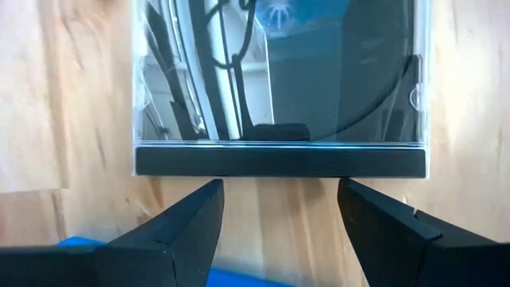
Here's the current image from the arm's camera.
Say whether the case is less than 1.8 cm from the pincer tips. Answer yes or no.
No.
